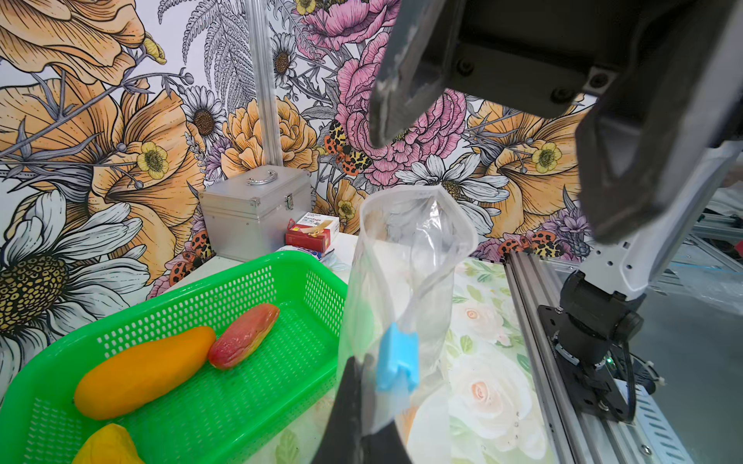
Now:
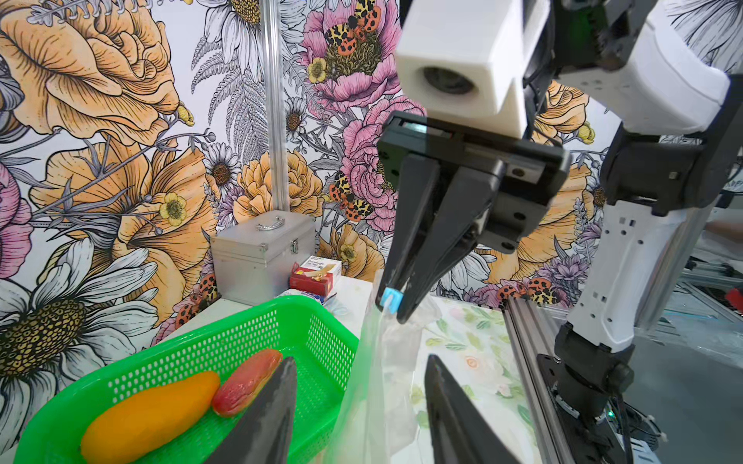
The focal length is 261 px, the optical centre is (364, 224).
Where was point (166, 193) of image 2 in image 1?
[143, 142]
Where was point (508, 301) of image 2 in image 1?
[510, 254]
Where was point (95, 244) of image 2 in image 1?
[66, 197]
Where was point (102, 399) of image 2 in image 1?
[93, 354]
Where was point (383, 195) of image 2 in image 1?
[382, 146]
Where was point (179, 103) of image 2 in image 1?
[145, 35]
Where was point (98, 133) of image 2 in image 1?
[48, 67]
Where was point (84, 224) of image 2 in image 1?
[50, 174]
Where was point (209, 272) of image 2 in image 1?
[201, 229]
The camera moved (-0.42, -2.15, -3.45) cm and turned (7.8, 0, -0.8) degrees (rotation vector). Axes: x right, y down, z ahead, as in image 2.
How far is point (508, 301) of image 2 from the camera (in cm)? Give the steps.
In image 1: (510, 254)
Lens distortion: small
Corrected for the turn = (510, 254) rotated by (-7.8, 0, 0.8) degrees = (513, 293)
Shift in y = 293 - 301 = -8 px, too small to triangulate
Depth ≈ 73.7 cm
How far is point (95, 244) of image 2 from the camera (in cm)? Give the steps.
In image 1: (66, 197)
Lens distortion: small
Corrected for the turn = (66, 197) rotated by (-7.8, 0, 0.8) degrees = (68, 228)
Shift in x = 68 - 95 = -27 px
Pixels from centre = 68 - 364 = -296 px
Depth = (focal length * move right - pixels from centre * move ahead) / shift = (261 * (-0.42) - (-296) * (-3.45)) / (-27) = (-109.62 - 1021.2) / (-27) = -1130.82 / (-27) = 41.9 cm
